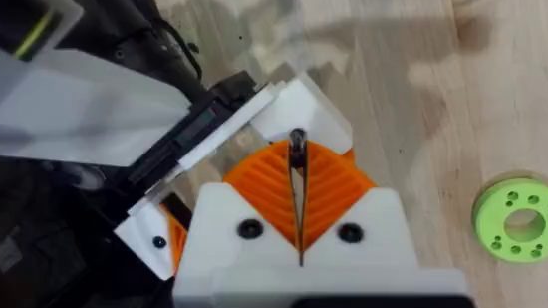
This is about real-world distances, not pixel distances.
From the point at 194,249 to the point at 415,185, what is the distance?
32.2 cm

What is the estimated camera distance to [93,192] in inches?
60.04

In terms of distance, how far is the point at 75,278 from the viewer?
5.411 ft

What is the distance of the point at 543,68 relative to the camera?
12.91 inches

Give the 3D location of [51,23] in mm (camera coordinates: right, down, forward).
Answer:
(-70, -41, 116)

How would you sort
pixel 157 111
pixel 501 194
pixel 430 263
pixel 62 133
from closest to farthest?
pixel 62 133
pixel 157 111
pixel 501 194
pixel 430 263

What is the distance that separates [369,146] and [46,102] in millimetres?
305

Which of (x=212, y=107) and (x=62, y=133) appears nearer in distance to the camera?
(x=62, y=133)

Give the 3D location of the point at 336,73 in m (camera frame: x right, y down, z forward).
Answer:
(0.065, -0.084, 0.372)

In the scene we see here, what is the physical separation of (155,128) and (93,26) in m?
0.067

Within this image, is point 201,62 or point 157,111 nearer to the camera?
point 157,111

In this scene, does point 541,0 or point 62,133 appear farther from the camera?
point 541,0

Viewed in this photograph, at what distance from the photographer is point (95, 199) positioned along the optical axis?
5.039 ft

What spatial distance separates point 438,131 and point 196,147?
26.3cm

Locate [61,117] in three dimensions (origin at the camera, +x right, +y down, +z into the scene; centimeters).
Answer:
(-9.4, -1.6, 16.5)

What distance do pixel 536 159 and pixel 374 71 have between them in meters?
0.185

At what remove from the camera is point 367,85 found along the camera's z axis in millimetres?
369

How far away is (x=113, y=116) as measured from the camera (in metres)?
0.184

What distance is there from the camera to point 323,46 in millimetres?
367

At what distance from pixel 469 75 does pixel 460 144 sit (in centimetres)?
7.0

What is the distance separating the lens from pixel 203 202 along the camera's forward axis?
141mm

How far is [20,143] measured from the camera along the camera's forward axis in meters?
0.165

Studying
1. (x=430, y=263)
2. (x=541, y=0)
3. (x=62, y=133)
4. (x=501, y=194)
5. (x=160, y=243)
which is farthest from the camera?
(x=430, y=263)
